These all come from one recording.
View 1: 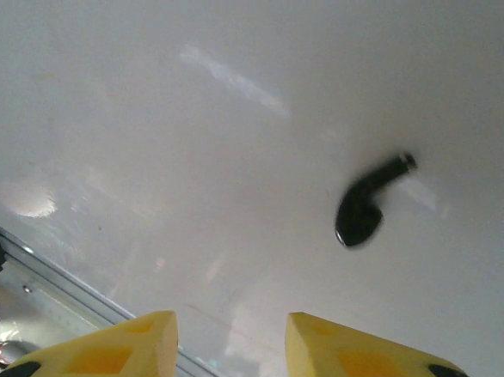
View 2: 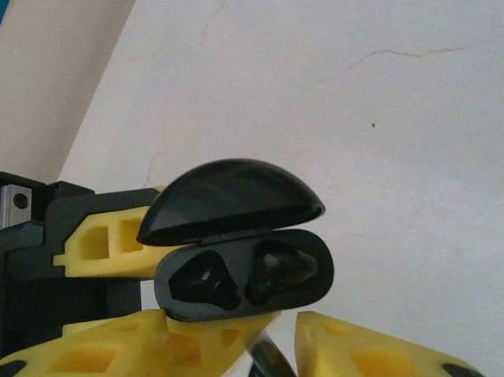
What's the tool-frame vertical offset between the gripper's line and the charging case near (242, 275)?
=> Up: 1.7 cm.
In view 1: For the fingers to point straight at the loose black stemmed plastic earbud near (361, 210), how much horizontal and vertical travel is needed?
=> Right: 4.0 cm, up: 2.4 cm.
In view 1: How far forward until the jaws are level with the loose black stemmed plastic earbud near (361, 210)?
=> Roughly 2.4 cm.
